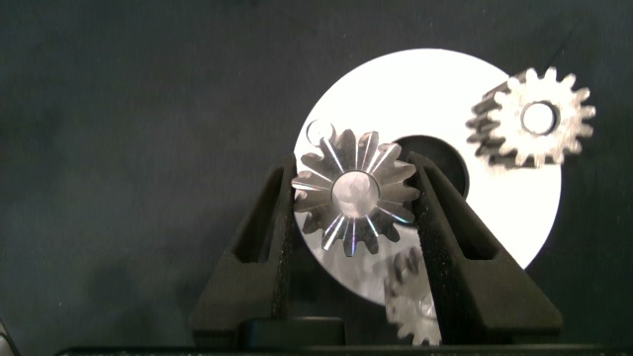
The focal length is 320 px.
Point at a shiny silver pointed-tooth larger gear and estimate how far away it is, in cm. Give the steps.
Position in the image: (352, 191)
Opposite edges: (350, 130), (359, 242)
Apparent size = sqrt((359 - 350)**2 + (242 - 130)**2) = 112 px
True size ~ 3.7 cm
Depth = focal length * true size / apparent size = 320 * 3.7 / 112 = 10.6 cm
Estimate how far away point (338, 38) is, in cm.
17.7
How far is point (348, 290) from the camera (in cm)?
18.4
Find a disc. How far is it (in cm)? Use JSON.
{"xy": [407, 95], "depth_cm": 16.3}
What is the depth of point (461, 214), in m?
0.091
